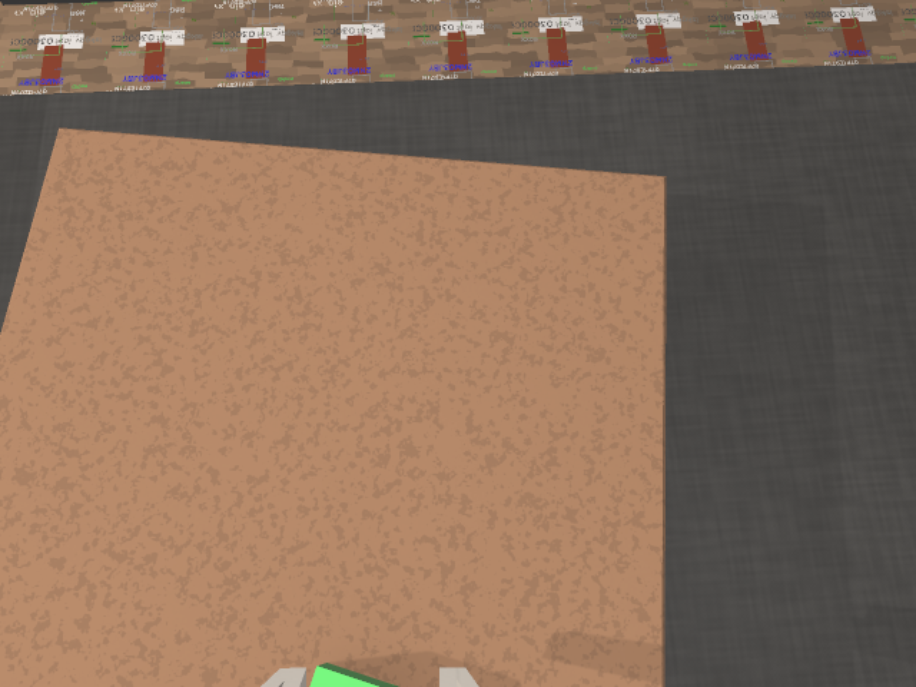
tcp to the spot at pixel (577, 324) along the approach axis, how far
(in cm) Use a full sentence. For the fingertips to be even with the spot at pixel (577, 324), the arm must advance 5.7 cm.
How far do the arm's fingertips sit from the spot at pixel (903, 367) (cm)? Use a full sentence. The gap between the jaw tips and the spot at pixel (903, 367) is about 17.2 cm.
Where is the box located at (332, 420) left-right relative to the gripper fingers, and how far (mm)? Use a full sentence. The lateral offset of the box located at (332, 420) from the gripper fingertips is 12 mm left.
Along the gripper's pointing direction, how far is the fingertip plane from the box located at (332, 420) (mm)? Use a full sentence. The approach-axis offset between the TCP and the box located at (332, 420) is 49 mm.
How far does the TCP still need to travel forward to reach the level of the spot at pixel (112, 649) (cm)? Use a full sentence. Projected onto the approach axis, the distance from the fingertips to the spot at pixel (112, 649) comes to 3.2 cm.
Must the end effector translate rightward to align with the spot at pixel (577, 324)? yes
